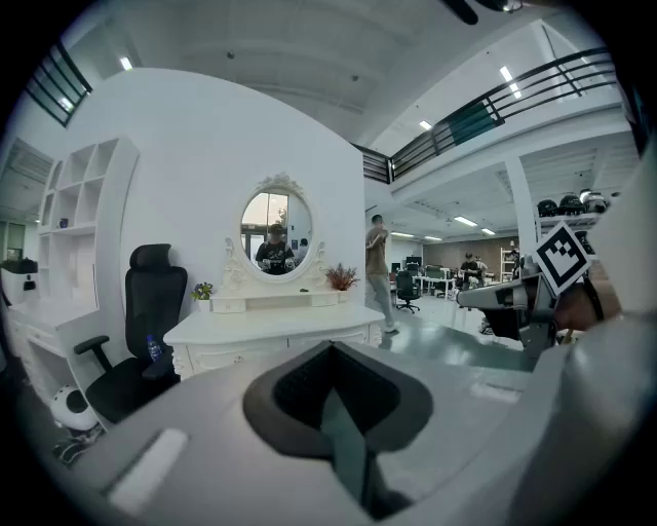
[request] Quick one: depth of the spot at pixel <368, 259>? Answer in m.
[reply] 2.09
[request] I need to know which of the table near <273, 329> and the spot at pixel <418, 199> is farther from the camera.
[reply] spot at pixel <418, 199>
[request] What's nearer the camera in this picture, the spot at pixel <386, 208> or the spot at pixel <400, 247>?
[reply] spot at pixel <386, 208>
[request] Order the spot at pixel <381, 290> and the spot at pixel <329, 249> by distance to the camera: which is closest?
[reply] spot at pixel <329, 249>
[request] Quick one: depth of the spot at pixel <271, 325>? Answer in m.
[reply] 0.62
